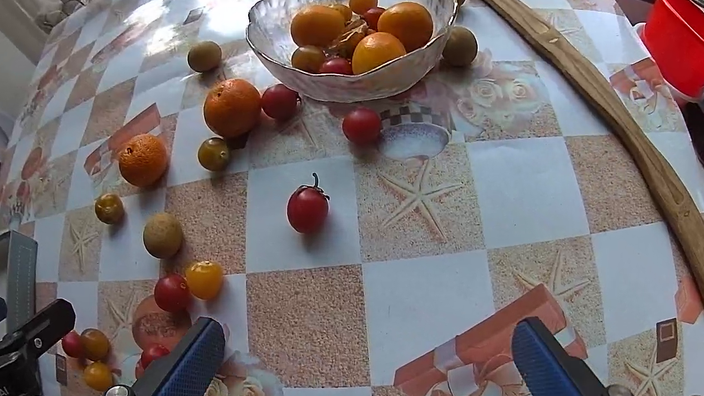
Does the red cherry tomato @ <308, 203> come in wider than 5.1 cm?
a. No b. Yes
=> a
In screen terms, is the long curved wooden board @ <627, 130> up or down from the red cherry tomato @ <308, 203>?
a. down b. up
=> b
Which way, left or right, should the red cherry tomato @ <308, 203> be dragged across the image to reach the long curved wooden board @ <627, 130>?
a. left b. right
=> b
